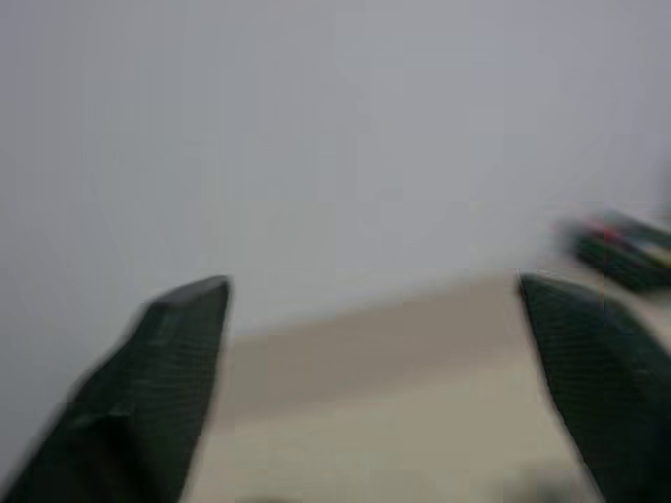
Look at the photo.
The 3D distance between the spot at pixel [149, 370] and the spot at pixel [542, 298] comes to 8.0 cm.
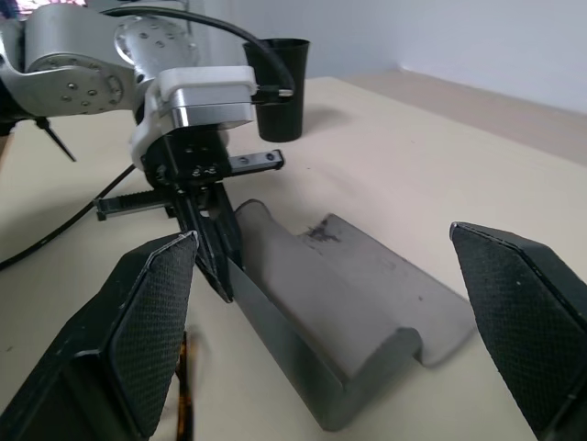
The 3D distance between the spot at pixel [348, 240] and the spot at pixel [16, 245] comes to 27.4 cm.
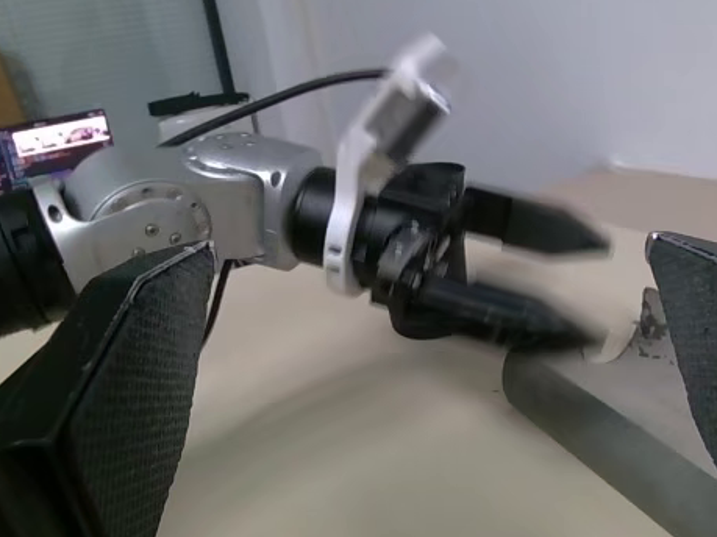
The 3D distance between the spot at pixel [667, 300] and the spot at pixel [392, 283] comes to 16.8 cm.
